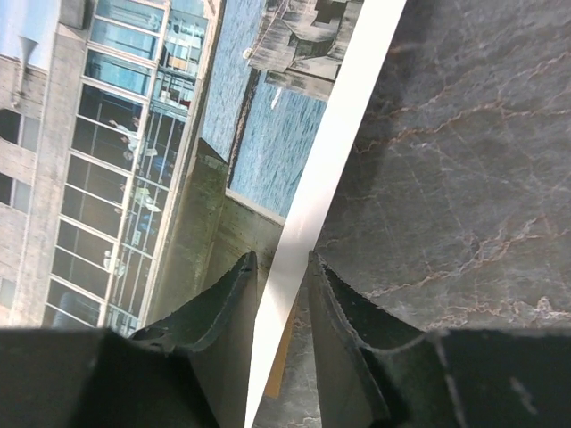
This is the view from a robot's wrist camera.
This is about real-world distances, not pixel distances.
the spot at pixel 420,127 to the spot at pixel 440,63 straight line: 1.0 inches
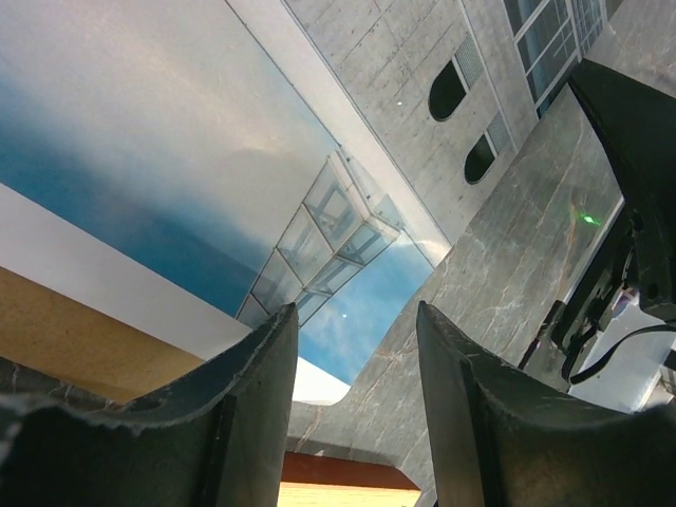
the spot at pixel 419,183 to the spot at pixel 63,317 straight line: 4.7 inches
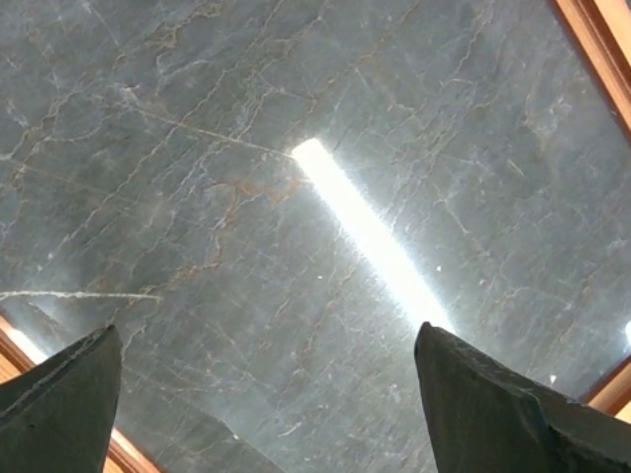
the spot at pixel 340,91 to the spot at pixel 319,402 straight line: 5.9 inches
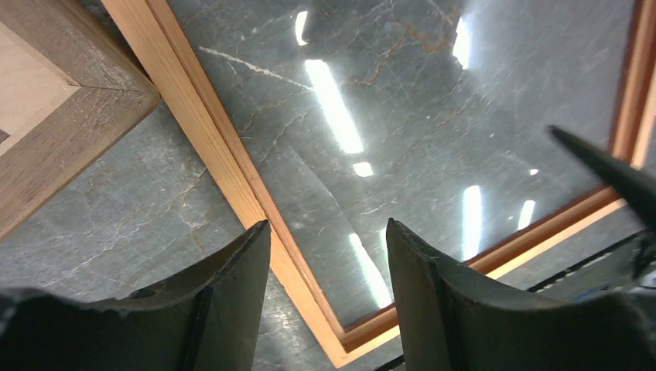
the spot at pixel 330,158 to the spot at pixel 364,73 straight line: 2.2 inches
